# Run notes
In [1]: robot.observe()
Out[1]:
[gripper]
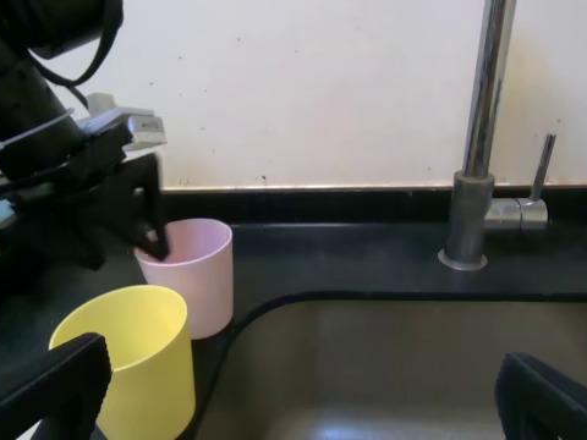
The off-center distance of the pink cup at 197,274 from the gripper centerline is 84 mm left.
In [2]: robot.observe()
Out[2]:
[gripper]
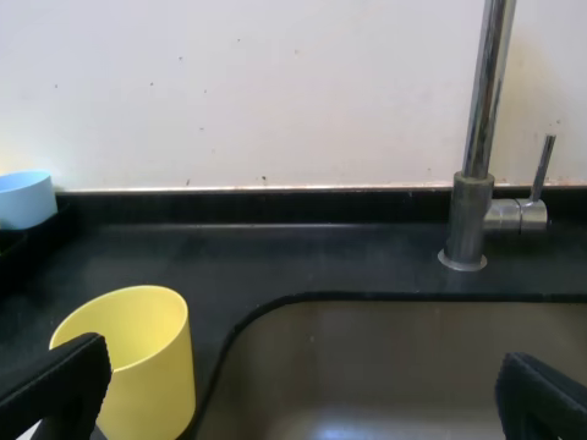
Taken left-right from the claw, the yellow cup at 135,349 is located 118 mm left.
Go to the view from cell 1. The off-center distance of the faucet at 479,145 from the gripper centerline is 164 mm right.
